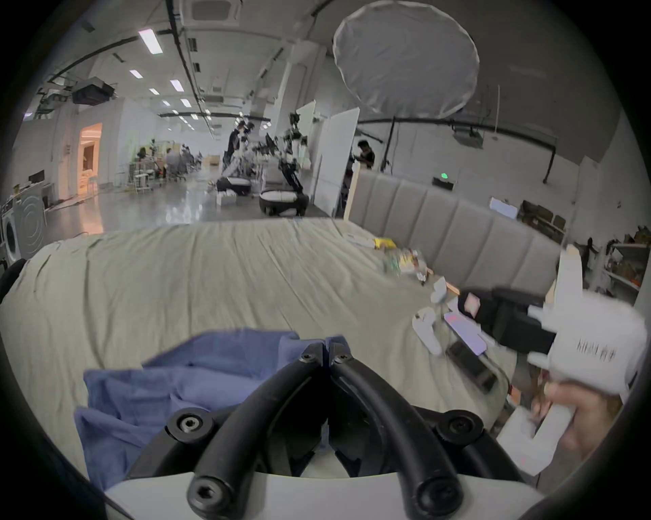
1. Estimate, in the real 3D scene, the distance from the point at (177,336) to the point at (291,270).
A) 0.21 m
B) 1.04 m
C) 0.61 m
D) 0.36 m
D
2. Q: distance between the point at (209,221) and the point at (212,202)?
A) 1.95 m
B) 0.34 m
C) 1.08 m
D) 0.60 m
C
3. Identify the one closer to the camera: the point at (209,221) or the point at (177,336).
A) the point at (209,221)
B) the point at (177,336)
B
4. What depth does the camera see the point at (212,202) at?
A) 2.94 m
B) 5.18 m
C) 9.11 m
D) 1.67 m
A
5. How much more distant from the viewpoint is the point at (464,180) than the point at (302,336)?
A) 2.15 m
B) 4.72 m
B
